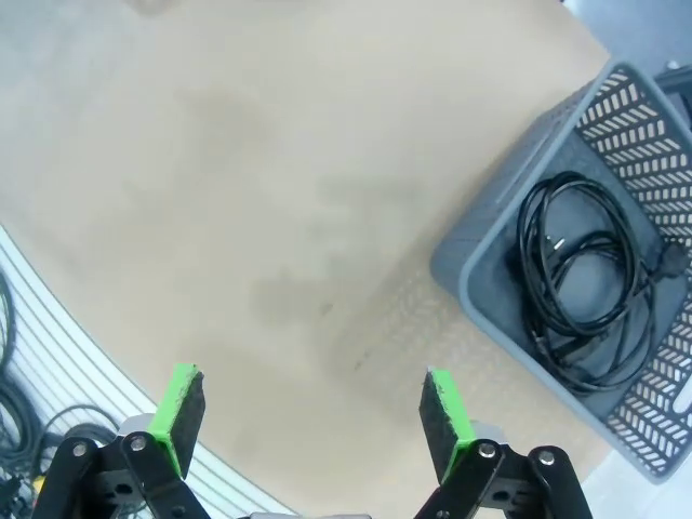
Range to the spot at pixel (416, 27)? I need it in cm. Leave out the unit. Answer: 31.1
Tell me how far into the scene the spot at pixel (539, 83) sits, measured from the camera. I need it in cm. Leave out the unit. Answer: 31.8
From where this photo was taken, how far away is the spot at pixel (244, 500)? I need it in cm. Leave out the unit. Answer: 51.3
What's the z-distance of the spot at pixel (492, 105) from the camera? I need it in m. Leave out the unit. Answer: 0.320
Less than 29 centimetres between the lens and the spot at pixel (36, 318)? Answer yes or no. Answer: No
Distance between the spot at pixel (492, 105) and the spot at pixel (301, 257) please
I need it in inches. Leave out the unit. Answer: 8.7
